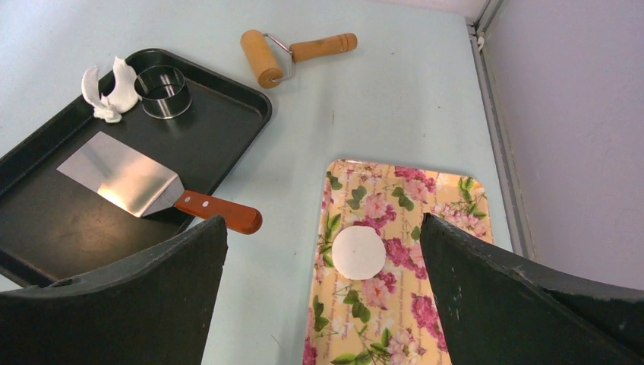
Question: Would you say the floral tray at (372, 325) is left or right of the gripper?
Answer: right

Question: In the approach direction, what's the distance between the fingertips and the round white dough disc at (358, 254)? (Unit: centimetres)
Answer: 9.8 cm

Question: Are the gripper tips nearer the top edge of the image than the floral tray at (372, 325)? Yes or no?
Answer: yes

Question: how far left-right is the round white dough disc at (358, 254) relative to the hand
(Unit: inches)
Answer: 1.6 in to the right

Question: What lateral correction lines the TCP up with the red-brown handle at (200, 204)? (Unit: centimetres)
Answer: 13.0 cm to the left

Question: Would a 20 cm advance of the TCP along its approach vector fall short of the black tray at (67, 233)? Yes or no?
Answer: no

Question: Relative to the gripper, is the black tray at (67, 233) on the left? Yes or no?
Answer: yes

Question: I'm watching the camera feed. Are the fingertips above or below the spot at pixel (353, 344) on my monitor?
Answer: above

